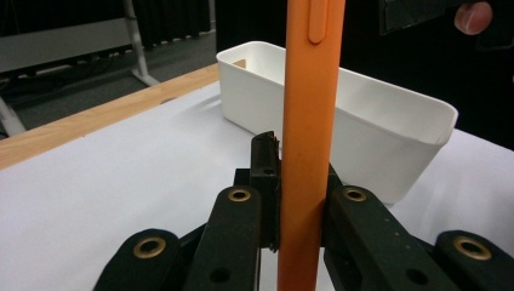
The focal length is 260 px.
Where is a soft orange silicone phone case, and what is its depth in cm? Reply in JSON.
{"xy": [314, 15], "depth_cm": 6.3}
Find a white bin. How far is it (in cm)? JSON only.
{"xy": [378, 159], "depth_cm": 26.1}
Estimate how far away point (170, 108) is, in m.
0.413
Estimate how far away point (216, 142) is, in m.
0.355
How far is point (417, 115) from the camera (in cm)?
30.5
